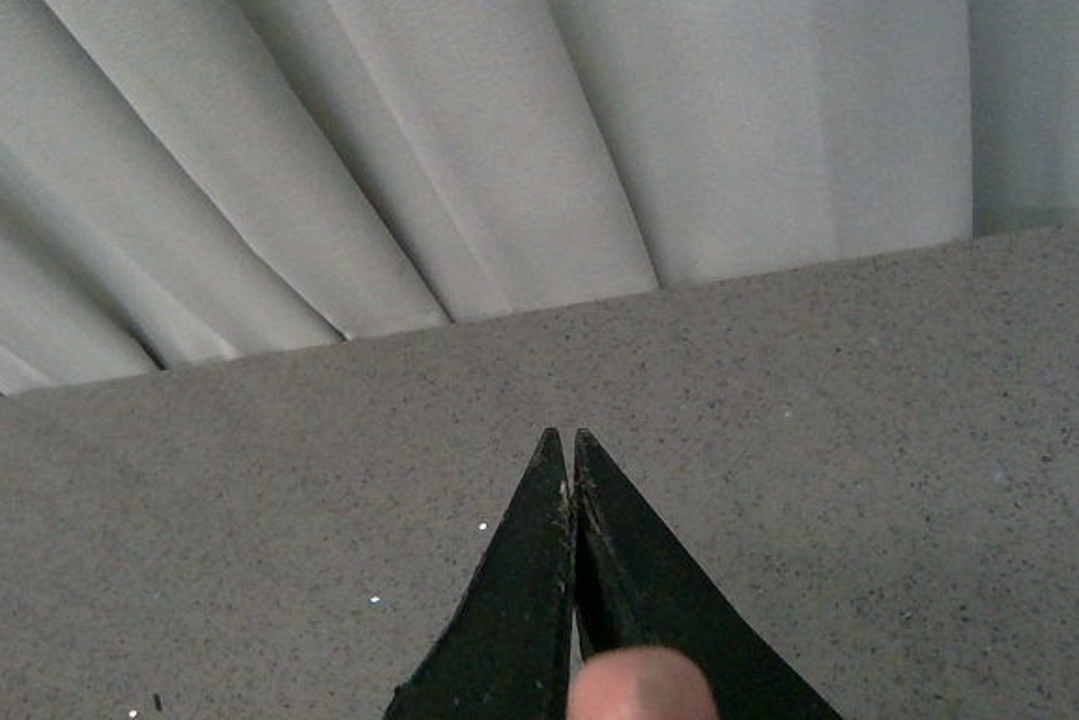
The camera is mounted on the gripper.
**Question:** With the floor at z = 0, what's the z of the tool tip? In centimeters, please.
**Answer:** 24.8

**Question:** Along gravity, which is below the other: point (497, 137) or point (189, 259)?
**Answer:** point (189, 259)

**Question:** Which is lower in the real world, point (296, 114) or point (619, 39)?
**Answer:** point (619, 39)

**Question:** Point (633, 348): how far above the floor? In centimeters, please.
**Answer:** 0.0

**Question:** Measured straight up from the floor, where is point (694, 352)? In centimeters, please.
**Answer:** 0.0

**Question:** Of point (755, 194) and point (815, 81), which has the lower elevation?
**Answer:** point (755, 194)

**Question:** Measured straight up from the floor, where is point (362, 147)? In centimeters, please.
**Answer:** 13.6

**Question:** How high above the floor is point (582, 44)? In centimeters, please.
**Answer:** 15.3

